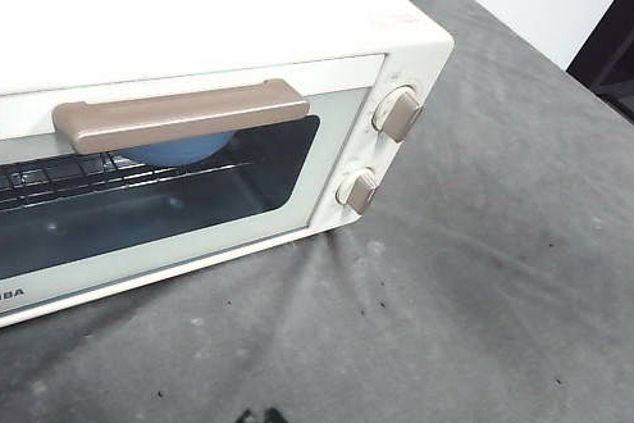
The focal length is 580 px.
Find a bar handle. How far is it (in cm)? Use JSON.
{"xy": [94, 127], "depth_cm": 26.6}
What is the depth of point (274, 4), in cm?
36.1
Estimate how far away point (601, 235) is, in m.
0.685
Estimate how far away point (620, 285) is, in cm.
63.3
